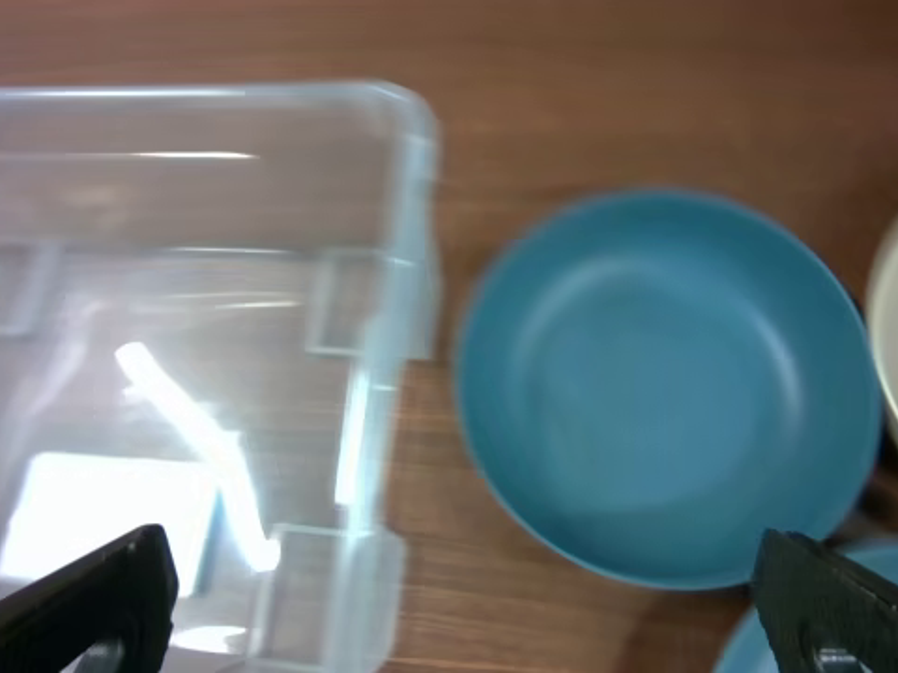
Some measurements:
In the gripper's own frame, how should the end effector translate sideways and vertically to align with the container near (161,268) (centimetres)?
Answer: 21.5 cm to the left and 5.7 cm down
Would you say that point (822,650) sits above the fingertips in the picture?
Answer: no
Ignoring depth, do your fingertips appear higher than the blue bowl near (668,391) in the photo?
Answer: no
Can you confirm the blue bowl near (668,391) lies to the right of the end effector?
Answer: yes
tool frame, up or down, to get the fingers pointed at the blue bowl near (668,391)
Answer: down
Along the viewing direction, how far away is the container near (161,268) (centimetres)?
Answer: 40.5 cm
